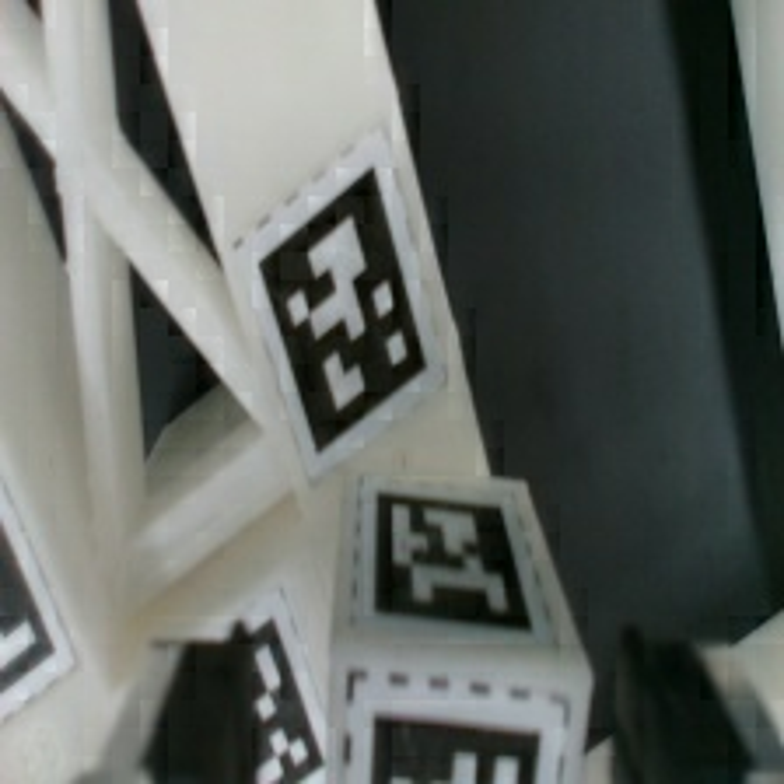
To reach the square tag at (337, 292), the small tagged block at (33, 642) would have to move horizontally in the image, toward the right.
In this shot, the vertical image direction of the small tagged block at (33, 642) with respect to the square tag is down.
